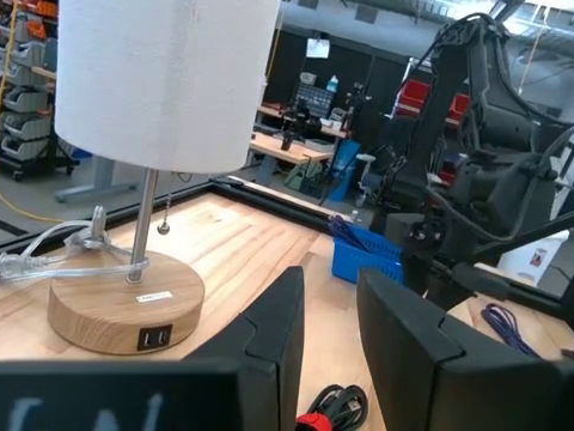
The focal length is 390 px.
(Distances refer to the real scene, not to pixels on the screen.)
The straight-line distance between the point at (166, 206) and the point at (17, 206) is 88.9 in.
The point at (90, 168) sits 129.7 in from the camera.
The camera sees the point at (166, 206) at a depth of 26.2 in.
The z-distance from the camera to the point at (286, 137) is 87.2 in.
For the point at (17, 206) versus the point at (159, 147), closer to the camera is the point at (159, 147).
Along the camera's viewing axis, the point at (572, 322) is 26.5 in out.
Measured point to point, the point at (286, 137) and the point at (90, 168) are 77.8 in apart.
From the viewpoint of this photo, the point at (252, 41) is 11.1 in away.
